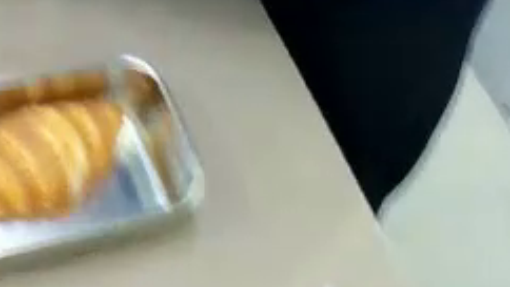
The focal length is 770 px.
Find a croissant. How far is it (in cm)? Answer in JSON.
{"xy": [47, 155], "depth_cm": 49.7}
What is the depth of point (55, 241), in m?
0.49
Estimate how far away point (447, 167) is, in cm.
177.5
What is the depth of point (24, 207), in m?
0.50
